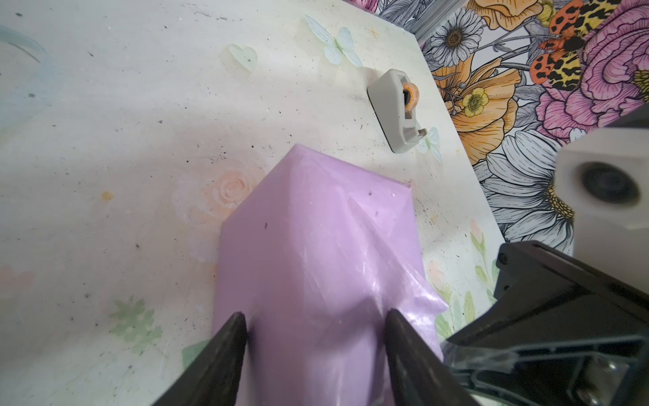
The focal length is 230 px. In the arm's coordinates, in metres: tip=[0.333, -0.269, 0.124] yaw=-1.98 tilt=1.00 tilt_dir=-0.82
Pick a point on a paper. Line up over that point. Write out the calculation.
Paper: pixel (316, 253)
Spot straight below the gripper: (314, 327)
Error right in the picture ≈ -0.011 m
Error up in the picture ≈ 0.023 m
Picture right, in the arm's axes = (cos(yaw), sin(yaw)) = (cos(-1.98), sin(-1.98)) = (-0.398, -0.917)
Picture up, in the arm's axes = (-sin(yaw), cos(yaw)) = (0.917, -0.398)
Move = error right * picture right + error up * picture up = -0.011 * (-0.398, -0.917) + 0.023 * (0.917, -0.398) = (0.025, 0.001) m
New position = tip + move = (0.333, -0.269) + (0.025, 0.001) = (0.358, -0.268) m
Distance to move = sqrt(0.025^2 + 0.001^2) = 0.025 m
Lined up already (within 0.02 m)? 0.025 >= 0.02, so no
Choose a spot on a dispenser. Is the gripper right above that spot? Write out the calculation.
Dispenser: pixel (394, 109)
Spot straight below the gripper: (314, 327)
Error right in the picture ≈ 0.197 m
Error up in the picture ≈ 0.269 m
Picture right, in the arm's axes = (cos(yaw), sin(yaw)) = (cos(-1.98), sin(-1.98)) = (-0.398, -0.917)
Picture up, in the arm's axes = (-sin(yaw), cos(yaw)) = (0.917, -0.398)
Move = error right * picture right + error up * picture up = 0.197 * (-0.398, -0.917) + 0.269 * (0.917, -0.398) = (0.168, -0.288) m
New position = tip + move = (0.333, -0.269) + (0.168, -0.288) = (0.501, -0.557) m
Distance to move = sqrt(0.168^2 + (-0.288)^2) = 0.333 m
Lined up (within 0.02 m)? 0.333 >= 0.02, so no
